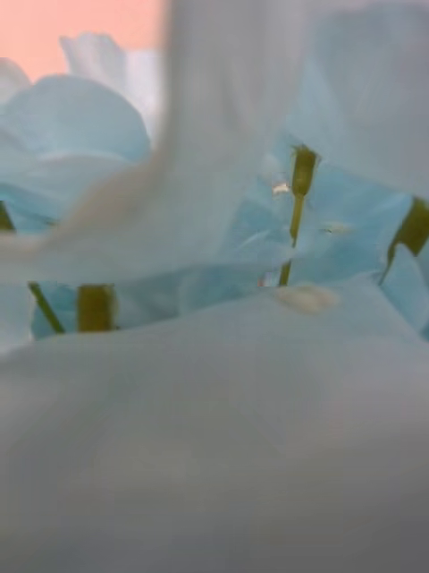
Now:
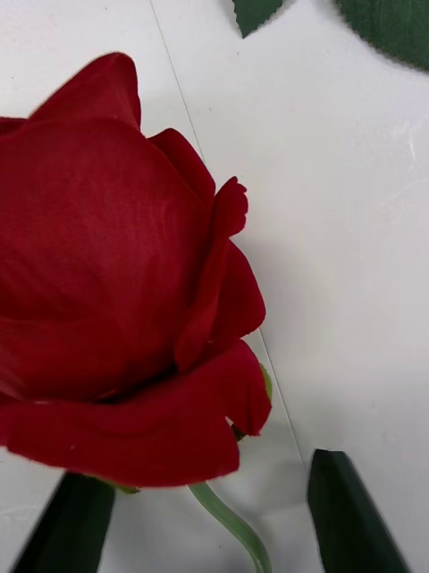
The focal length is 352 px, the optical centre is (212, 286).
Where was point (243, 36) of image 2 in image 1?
out of view
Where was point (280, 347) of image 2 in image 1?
out of view
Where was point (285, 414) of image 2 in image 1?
out of view
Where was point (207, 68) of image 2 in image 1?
out of view
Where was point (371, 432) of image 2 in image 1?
out of view
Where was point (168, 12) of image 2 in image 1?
out of view
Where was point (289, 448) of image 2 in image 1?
out of view
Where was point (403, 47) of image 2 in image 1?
out of view
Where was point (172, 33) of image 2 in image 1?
out of view
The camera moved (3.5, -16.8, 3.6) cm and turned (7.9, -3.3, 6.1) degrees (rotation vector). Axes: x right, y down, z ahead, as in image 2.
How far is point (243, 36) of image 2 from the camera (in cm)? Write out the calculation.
In image 1: out of view, so can't triangulate
Depth by eye ≈ 12.8 cm
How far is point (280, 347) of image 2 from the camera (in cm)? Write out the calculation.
In image 1: out of view, so can't triangulate
Depth by eye ≈ 11.3 cm
